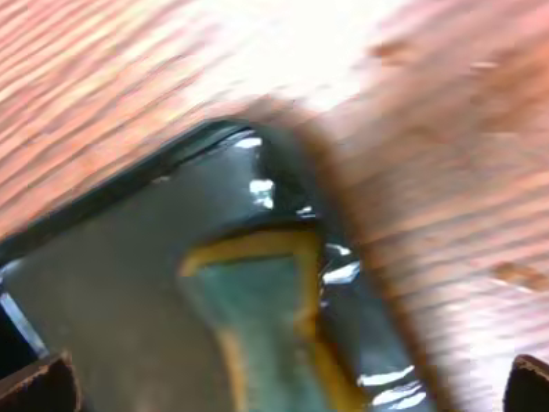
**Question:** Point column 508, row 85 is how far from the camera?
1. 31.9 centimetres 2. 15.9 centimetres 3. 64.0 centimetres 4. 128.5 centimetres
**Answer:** 2

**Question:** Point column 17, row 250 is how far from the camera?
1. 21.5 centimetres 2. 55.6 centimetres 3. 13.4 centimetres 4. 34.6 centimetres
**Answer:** 1

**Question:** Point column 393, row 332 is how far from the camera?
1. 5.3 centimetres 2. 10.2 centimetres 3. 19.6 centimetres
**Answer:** 3

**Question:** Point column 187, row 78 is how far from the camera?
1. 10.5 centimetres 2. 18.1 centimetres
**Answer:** 2

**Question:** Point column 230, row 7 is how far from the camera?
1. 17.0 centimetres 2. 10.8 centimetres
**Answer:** 1

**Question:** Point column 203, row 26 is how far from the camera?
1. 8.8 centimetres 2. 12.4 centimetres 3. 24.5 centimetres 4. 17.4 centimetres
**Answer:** 4

